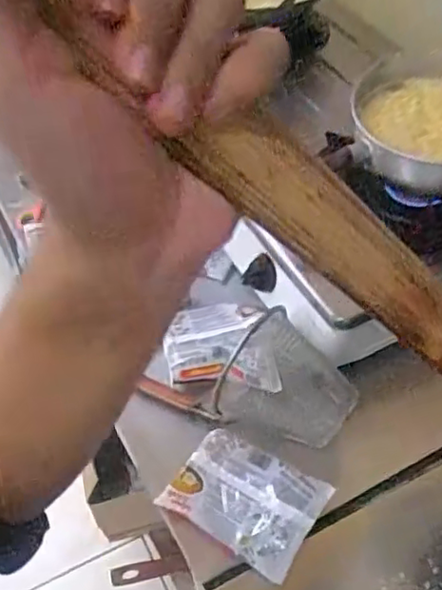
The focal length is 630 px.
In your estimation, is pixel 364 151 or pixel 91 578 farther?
pixel 91 578

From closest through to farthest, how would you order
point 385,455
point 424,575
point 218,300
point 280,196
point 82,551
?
1. point 280,196
2. point 424,575
3. point 385,455
4. point 218,300
5. point 82,551

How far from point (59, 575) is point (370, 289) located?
4.610 feet

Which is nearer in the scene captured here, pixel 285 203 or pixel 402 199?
pixel 285 203

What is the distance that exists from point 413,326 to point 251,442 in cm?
42.0

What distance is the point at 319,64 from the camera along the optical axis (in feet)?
3.552

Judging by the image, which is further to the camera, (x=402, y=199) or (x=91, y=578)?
(x=91, y=578)

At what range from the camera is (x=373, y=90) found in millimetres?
797

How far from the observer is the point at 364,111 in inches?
30.48

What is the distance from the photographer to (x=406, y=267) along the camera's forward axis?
0.287m

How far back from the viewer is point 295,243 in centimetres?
24.6

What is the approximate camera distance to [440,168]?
0.719 metres

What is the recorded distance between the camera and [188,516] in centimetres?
62.4

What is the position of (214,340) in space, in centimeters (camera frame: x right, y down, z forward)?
(-0.8, 5.5, 75.4)

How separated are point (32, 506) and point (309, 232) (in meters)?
0.227

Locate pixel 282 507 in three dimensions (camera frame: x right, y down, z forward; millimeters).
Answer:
(62, 212, 608)

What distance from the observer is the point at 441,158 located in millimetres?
709

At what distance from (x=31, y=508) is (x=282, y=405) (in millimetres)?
385

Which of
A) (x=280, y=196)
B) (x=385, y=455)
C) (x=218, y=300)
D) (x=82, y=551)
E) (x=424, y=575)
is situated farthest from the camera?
(x=82, y=551)

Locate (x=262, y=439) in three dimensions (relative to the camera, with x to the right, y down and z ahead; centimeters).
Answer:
(4.6, 15.9, 67.7)

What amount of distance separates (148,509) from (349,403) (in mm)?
649

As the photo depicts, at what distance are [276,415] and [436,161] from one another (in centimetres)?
32.9

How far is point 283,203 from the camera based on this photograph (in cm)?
23.6
